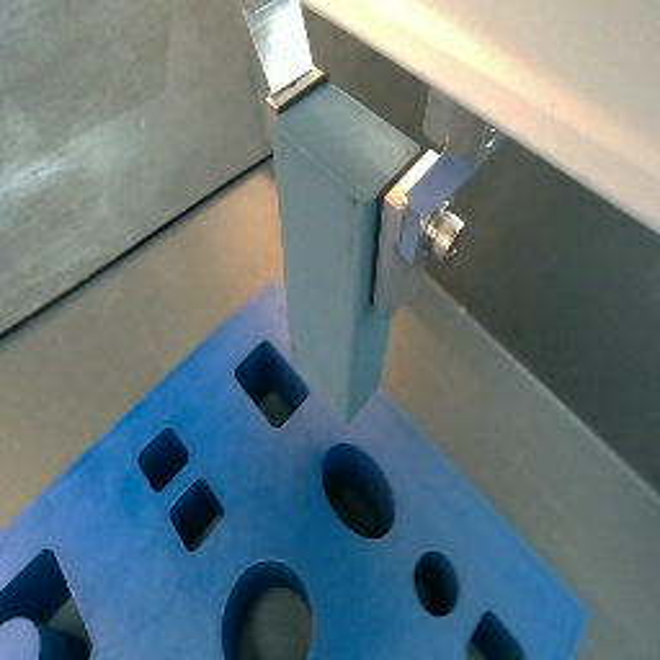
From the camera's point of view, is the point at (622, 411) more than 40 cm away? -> nope
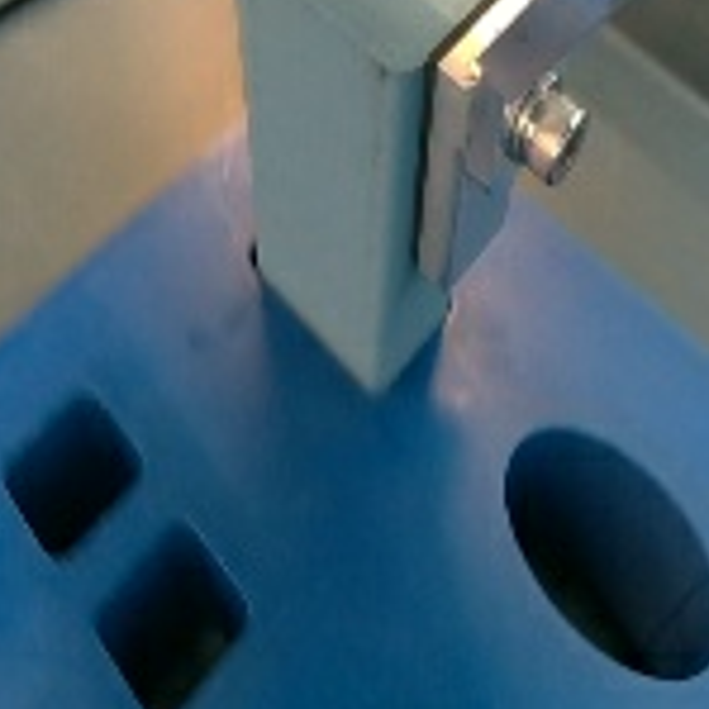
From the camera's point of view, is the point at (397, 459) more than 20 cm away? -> nope
